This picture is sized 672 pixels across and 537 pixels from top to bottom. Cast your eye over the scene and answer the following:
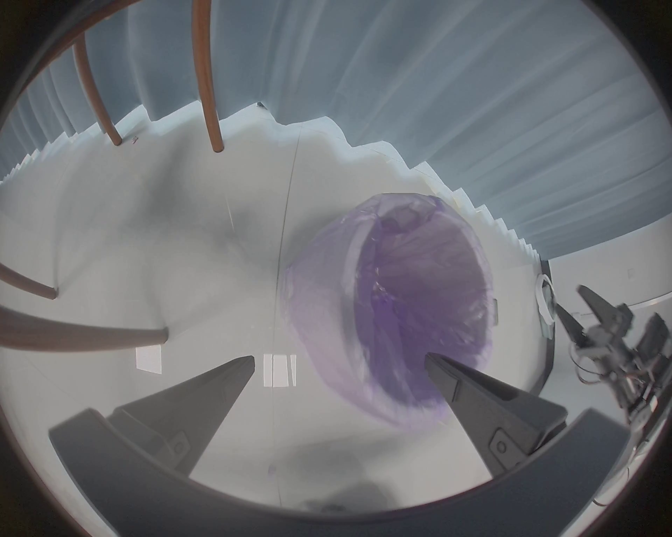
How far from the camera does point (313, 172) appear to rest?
1.253 ft

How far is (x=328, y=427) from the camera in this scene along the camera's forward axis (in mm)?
299

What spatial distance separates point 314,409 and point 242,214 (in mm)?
400

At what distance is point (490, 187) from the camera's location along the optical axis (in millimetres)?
508

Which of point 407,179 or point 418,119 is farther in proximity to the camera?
point 407,179

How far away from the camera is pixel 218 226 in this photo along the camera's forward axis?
289mm

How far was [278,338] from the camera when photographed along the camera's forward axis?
299 millimetres

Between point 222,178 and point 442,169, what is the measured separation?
693 millimetres

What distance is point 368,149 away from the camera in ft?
1.586

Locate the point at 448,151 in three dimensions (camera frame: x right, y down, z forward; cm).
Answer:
(38.6, -40.6, 49.3)

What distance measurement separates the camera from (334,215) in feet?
1.278

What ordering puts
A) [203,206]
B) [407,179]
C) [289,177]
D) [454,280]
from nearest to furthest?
[454,280] < [203,206] < [289,177] < [407,179]

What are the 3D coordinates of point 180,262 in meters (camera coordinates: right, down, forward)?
(-0.269, -0.012, 0.254)

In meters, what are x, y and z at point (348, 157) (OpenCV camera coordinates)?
(0.033, -0.302, 0.440)

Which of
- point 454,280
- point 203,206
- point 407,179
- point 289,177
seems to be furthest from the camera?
point 407,179

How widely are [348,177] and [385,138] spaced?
0.764 feet

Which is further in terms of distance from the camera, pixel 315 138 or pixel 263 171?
pixel 315 138

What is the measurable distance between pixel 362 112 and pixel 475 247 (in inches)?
15.31

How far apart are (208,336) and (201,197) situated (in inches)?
10.07

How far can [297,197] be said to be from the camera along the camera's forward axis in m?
0.355

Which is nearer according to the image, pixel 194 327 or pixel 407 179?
pixel 194 327

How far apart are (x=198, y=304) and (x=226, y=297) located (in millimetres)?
50

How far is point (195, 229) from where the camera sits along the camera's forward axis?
0.272 metres
